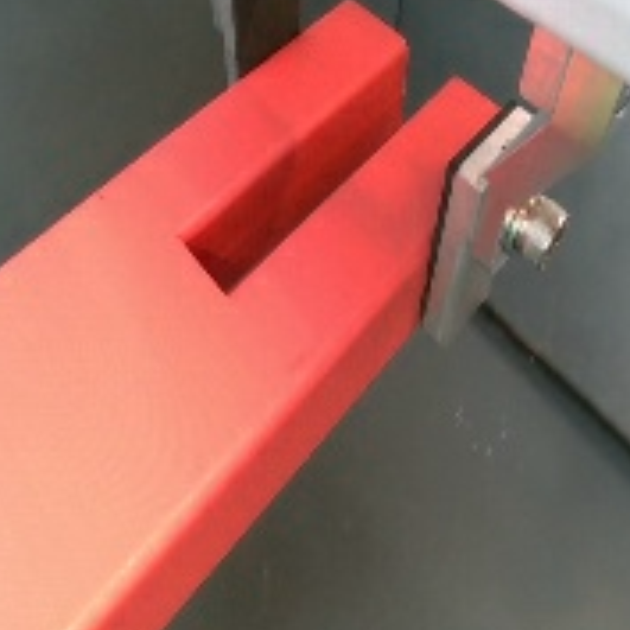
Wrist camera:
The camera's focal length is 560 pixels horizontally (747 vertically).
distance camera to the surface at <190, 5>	29 cm
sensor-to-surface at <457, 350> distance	33 cm
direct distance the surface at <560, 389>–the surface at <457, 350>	6 cm
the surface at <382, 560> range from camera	27 cm
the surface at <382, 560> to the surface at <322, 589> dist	3 cm
